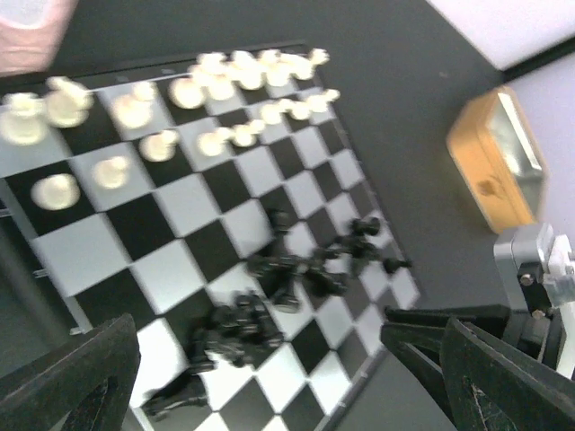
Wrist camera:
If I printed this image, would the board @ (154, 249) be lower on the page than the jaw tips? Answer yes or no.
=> no
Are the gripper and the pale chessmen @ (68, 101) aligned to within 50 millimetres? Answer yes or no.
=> no
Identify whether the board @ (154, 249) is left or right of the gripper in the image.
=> left
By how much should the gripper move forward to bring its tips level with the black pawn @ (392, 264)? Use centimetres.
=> 20.4 centimetres
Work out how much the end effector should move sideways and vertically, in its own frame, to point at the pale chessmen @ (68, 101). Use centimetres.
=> left by 10.6 centimetres / up by 5.0 centimetres
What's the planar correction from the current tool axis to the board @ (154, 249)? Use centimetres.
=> left by 7.7 centimetres / down by 3.0 centimetres
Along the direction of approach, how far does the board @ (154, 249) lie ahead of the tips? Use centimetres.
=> 9.7 centimetres
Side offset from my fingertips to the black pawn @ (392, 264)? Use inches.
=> right by 3.6 inches
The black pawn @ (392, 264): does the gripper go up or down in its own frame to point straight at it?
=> down
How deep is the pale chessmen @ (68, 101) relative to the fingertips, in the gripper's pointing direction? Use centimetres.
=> 9.9 centimetres
